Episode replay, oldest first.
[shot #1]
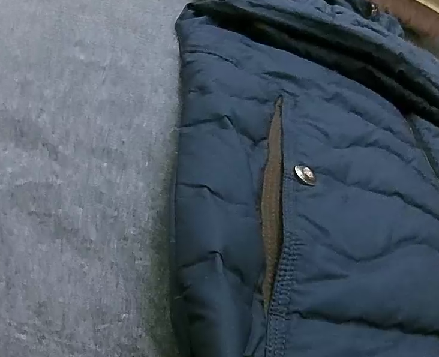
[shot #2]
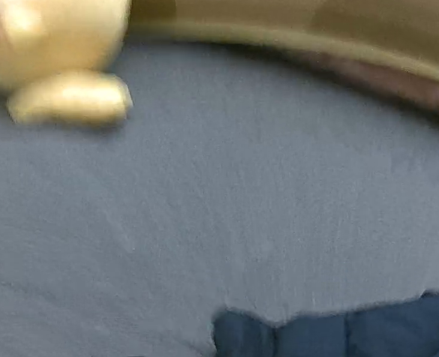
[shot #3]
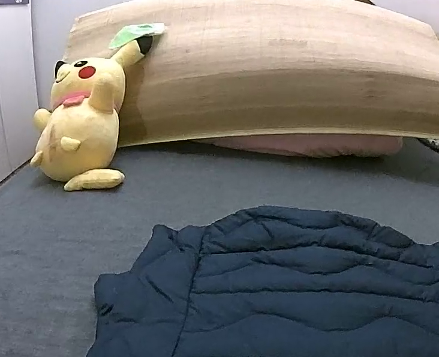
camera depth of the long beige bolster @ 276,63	33in.
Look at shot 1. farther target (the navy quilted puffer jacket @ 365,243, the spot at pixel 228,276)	The navy quilted puffer jacket @ 365,243.
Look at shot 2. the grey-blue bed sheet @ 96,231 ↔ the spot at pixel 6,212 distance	3in.
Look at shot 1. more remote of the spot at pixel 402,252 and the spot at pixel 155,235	The spot at pixel 402,252.
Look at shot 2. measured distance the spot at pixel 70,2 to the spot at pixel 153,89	6in.
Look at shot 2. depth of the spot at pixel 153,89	17in.
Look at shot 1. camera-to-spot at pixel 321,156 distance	9in.
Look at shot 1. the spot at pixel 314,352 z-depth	6in.
